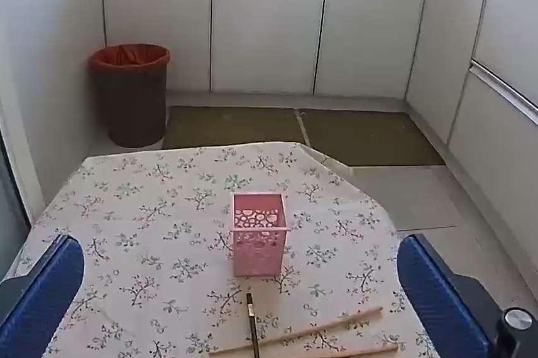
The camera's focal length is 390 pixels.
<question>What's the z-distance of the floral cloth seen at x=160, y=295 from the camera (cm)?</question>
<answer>49.3 centimeters</answer>
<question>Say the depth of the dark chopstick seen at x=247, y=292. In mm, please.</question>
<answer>510 millimeters</answer>
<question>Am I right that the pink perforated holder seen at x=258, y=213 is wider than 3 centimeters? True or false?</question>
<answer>true</answer>
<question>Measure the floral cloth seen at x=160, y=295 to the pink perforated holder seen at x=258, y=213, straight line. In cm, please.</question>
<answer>18.3 centimeters</answer>
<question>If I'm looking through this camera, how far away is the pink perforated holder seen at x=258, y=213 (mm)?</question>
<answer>549 millimeters</answer>
